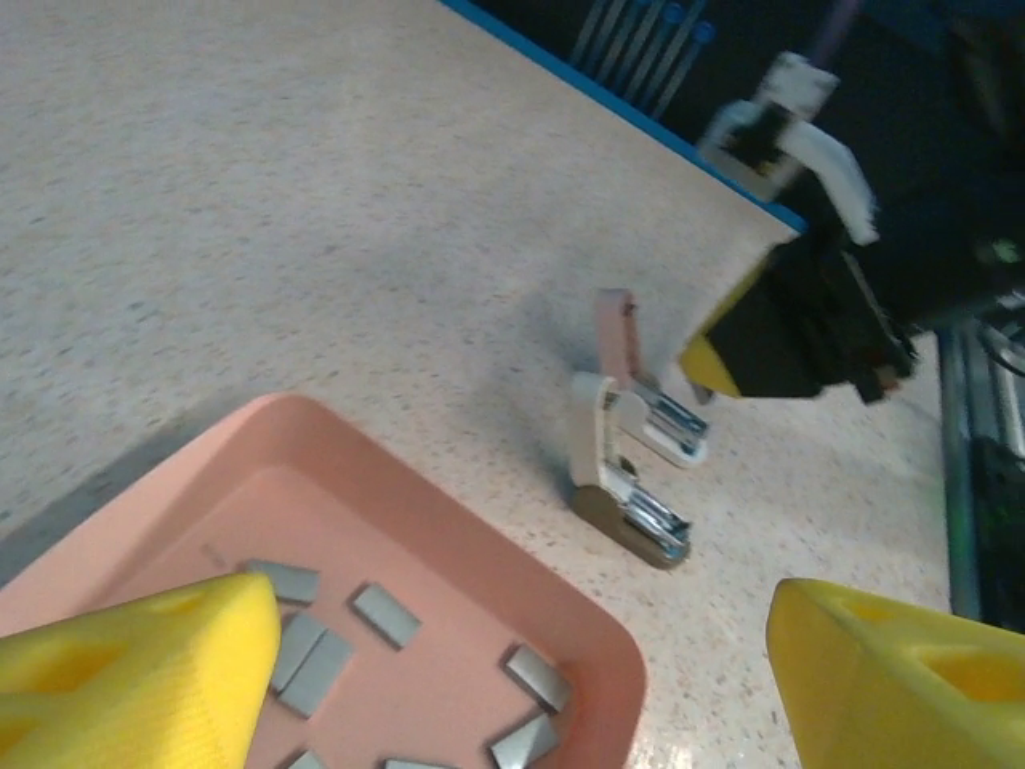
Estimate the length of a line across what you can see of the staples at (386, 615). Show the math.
Actual size ~ 2.7 cm
Edges: (359, 590), (411, 638)
Size in the image = sqrt((411 - 359)**2 + (638 - 590)**2) = 71 px
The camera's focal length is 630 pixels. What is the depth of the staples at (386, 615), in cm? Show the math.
Depth = focal length * actual size / size in the image = 630 * 2.7 / 71 = 24.0 cm
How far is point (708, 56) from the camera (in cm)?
62.3
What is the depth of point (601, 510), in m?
0.299
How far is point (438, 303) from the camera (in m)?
0.366
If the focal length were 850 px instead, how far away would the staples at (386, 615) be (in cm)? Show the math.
Depth = focal length * actual size / size in the image = 850 * 2.7 / 71 = 32.3 cm
